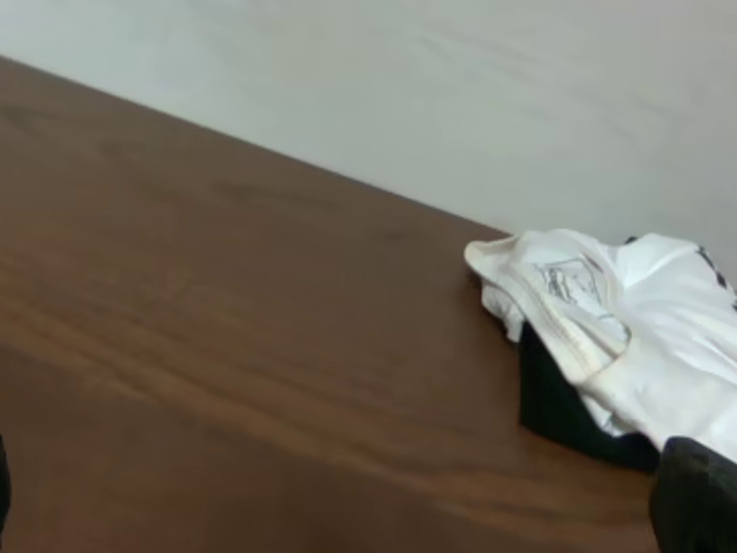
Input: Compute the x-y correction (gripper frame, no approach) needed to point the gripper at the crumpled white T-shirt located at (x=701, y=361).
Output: 223 millimeters to the right, 156 millimeters down.
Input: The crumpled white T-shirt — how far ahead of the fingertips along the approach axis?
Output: About 261 millimeters.
